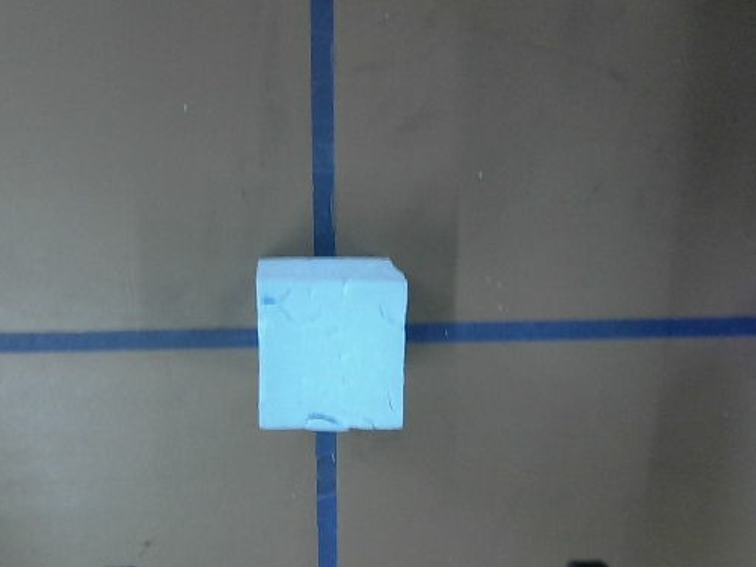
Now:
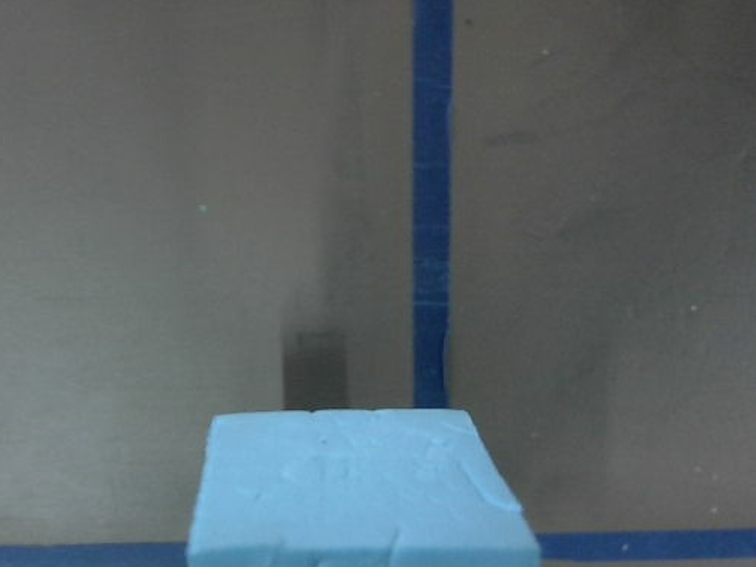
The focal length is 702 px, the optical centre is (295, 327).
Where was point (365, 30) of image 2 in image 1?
[282, 1]
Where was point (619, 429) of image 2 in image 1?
[440, 252]
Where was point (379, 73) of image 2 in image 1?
[290, 26]
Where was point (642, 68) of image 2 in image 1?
[443, 27]
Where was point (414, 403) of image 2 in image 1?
[314, 234]
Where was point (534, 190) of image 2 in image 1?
[383, 100]
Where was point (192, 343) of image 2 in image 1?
[176, 194]
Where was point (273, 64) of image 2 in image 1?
[227, 19]
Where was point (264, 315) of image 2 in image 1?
[221, 177]
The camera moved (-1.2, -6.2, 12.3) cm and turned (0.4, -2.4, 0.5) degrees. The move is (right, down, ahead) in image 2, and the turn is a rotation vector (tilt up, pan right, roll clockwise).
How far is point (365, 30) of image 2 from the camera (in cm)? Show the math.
In image 1: (282, 1)
Lens distortion: small
With the camera's turn undone = (282, 1) rotated by (-0.4, 2.4, -0.5) degrees = (309, 7)
Disparity in x = 309 − 365 = -56 px
Pixels from centre = 309 − 295 = 14 px
Depth = (focal length × move right − pixels from centre × move ahead) ÷ disparity = (702 × (-1.2) − 14 × 12.3) ÷ (-56) = (-842.4 − 172.2) ÷ (-56) = -1014.6 ÷ (-56) = 18.1 cm
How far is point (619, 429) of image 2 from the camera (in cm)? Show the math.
In image 1: (440, 252)
Lens distortion: small
With the camera's turn undone = (440, 252) rotated by (-0.4, 2.4, -0.5) degrees = (470, 255)
Disparity in y = 255 − 429 = -174 px
Pixels from centre = 255 − 327 = -72 px
Depth = (focal length × move down − pixels from centre × move ahead) ÷ disparity = (702 × (-6.2) − (-72) × 12.3) ÷ (-174) = (-4352.4 − (-885.6)) ÷ (-174) = -3466.8 ÷ (-174) = 19.9 cm
